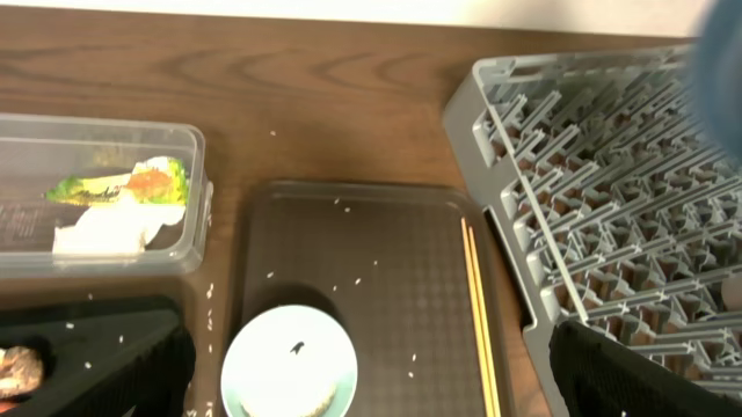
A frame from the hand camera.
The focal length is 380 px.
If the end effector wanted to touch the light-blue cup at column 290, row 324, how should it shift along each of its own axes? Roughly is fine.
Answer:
8 centimeters left; 20 centimeters down; 22 centimeters forward
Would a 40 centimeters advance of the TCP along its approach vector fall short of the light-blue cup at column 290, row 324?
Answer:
no
